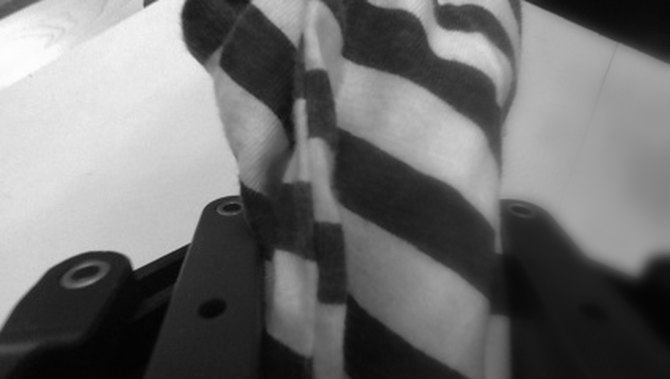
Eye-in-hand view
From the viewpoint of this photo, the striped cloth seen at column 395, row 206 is 0.061 m away.
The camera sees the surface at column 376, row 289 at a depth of 0.061 m.
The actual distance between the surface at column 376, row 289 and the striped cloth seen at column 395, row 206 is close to 0.015 m.
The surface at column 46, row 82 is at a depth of 0.262 m.
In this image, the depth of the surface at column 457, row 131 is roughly 0.062 m.
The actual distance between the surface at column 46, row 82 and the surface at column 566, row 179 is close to 0.420 m.
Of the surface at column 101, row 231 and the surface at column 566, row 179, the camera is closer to the surface at column 101, row 231.
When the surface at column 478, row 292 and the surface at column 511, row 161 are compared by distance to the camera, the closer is the surface at column 478, row 292.
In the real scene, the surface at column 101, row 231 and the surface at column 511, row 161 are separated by 0.305 m, point to point.
